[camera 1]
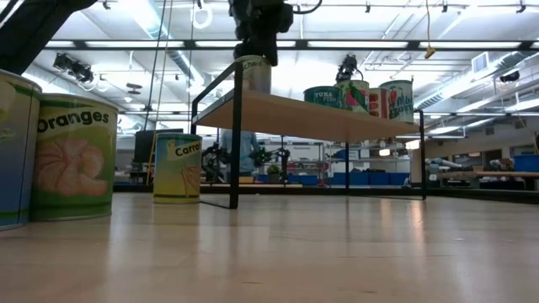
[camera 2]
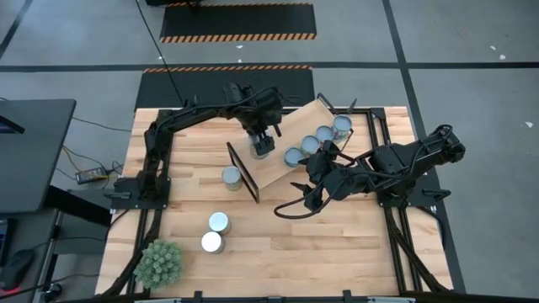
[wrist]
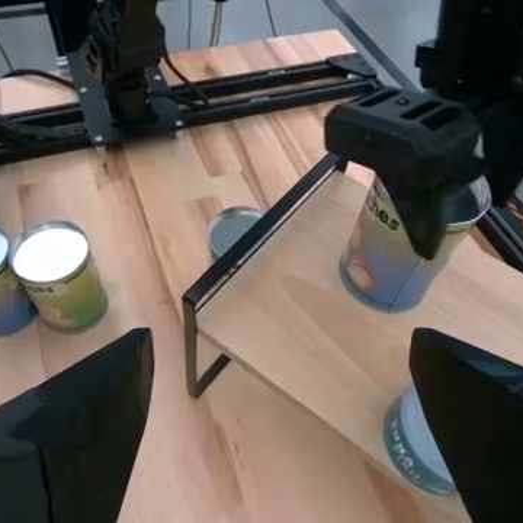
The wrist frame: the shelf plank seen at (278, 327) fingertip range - 0.219 m
